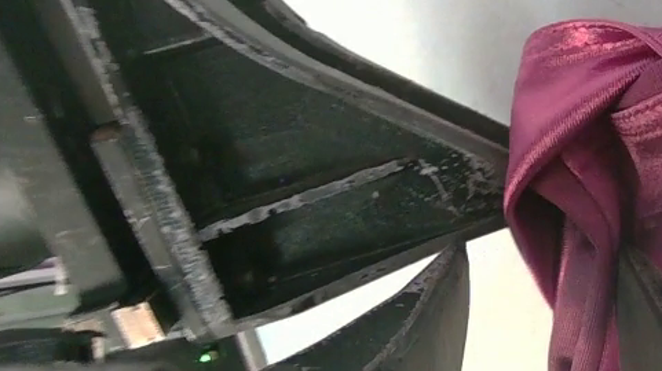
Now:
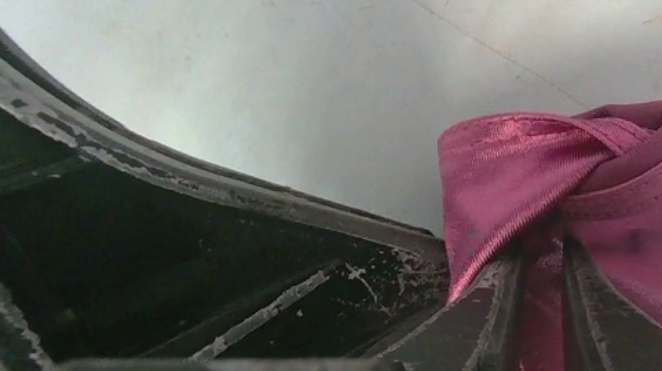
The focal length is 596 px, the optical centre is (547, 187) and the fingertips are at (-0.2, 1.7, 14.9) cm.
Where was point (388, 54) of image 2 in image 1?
out of view
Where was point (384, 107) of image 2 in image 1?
[478, 14]
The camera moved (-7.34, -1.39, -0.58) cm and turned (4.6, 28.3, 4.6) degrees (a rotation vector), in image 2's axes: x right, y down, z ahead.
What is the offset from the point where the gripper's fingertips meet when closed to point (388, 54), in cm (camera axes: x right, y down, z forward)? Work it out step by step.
Same point in image 1: out of view, so can't triangulate
Estimated depth ≈ 17.2 cm
Right of the camera = (x - centre x) × depth / focal length = (388 - 547) × 17.2 / 596 = -4.6 cm
Down from the camera = (y - centre y) × depth / focal length = (54 - 187) × 17.2 / 596 = -3.8 cm
From the fingertips = (right, down, depth) - fingertips = (-4.6, -3.8, 17.2) - (-0.2, 1.7, 14.9) = (-4.4, -5.5, 2.3) cm
Is that point where the fingertips would close? no
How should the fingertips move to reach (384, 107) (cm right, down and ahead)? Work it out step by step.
Same point in image 1: (478, 14)
Lens distortion: small
Corrected for the turn = (478, 14) rotated by (-4.6, -28.3, -4.6) degrees = (121, 55)
Parallax in x = 121 - 384 = -263 px
Pixels from centre = 121 - 547 = -426 px
Depth = (focal length × move right - pixels from centre × move ahead) / parallax = (596 × (-7.34) - (-426) × (-0.58)) / (-263) = (-4374.64 - 247.08) / (-263) = -4621.72 / (-263) = 17.6 cm
Right of the camera = (x - centre x) × depth / focal length = (384 - 547) × 17.6 / 596 = -4.8 cm
Down from the camera = (y - centre y) × depth / focal length = (107 - 187) × 17.6 / 596 = -2.4 cm
From the fingertips = (right, down, depth) - fingertips = (-4.8, -2.4, 17.6) - (-0.2, 1.7, 14.9) = (-4.6, -4.1, 2.7) cm
Is that point where the fingertips would close? no
